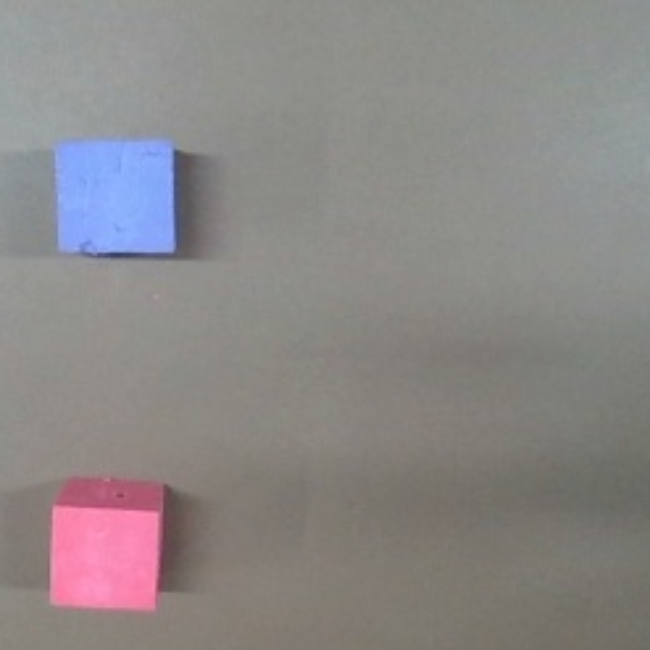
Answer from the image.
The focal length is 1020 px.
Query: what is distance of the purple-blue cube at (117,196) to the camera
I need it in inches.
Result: 21.2 inches
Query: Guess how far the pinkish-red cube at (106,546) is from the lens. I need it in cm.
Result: 57.1 centimetres
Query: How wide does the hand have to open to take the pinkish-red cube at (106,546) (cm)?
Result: 6.5 centimetres
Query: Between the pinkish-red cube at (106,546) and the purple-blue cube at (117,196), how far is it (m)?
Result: 0.193 metres
